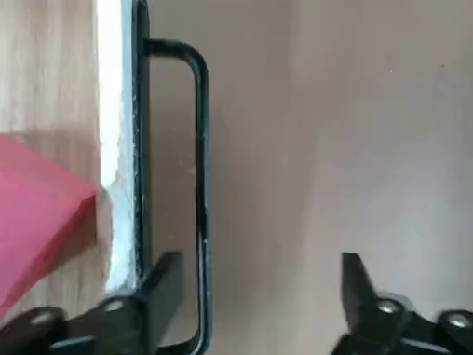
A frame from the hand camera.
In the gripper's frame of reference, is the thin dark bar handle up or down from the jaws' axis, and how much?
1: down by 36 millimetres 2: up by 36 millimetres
1: down by 36 millimetres
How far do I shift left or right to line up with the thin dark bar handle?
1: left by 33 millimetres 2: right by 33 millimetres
1: left by 33 millimetres
